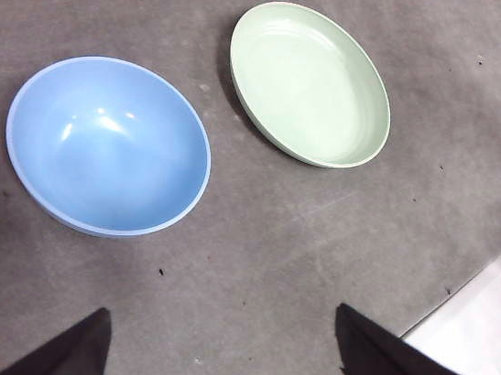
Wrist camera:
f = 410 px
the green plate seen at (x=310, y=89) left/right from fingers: 0.095 m right
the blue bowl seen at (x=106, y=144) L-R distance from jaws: 0.096 m left
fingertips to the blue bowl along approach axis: 0.230 m
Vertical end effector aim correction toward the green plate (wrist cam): up
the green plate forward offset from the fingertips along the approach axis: 0.381 m
